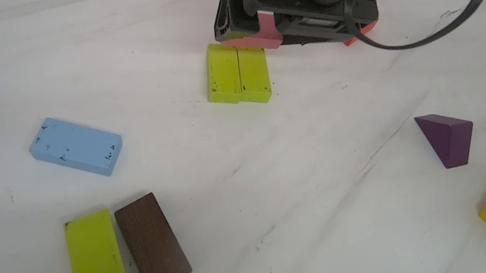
1. For the light blue block at (73, 146), is its width over 6 centimetres? (yes/no)
no
2. Figure out the length of the light blue block at (73, 146). Answer in centimeters. Reply in plain English.
The actual length of the light blue block at (73, 146) is close to 6.3 centimetres.
3. How far apart are the light blue block at (73, 146) and the brown block at (163, 265) in real space, point to point, in centimeters? Reply in plain English.
The actual distance between the light blue block at (73, 146) and the brown block at (163, 265) is close to 10.9 centimetres.
4. Can you tell me which is farther away, the brown block at (163, 265) or the light blue block at (73, 146)? Reply in plain English.
Seen from the camera, of the brown block at (163, 265) and the light blue block at (73, 146) the further one is the light blue block.
